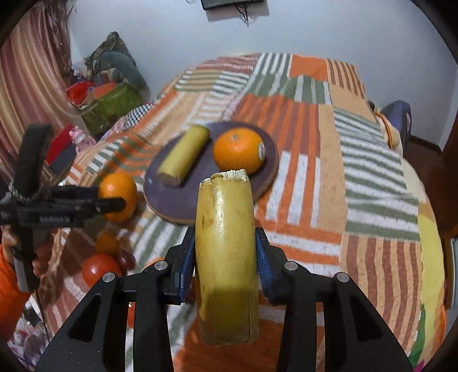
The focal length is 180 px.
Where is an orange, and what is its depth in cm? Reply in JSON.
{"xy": [239, 149], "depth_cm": 19.4}
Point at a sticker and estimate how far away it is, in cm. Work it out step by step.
Location: (261, 150)
Endpoints: (261, 141), (261, 160)
Size in the image = 160 - 141 = 19 px
Actual size ≈ 2.2 cm
Depth = focal length * actual size / size in the image = 180 * 2.2 / 19 = 20.8 cm
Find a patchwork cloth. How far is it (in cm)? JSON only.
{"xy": [339, 207], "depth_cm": 16.1}
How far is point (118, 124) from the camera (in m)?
0.889
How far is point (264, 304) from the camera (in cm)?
12.3
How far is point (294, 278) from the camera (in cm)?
6.7
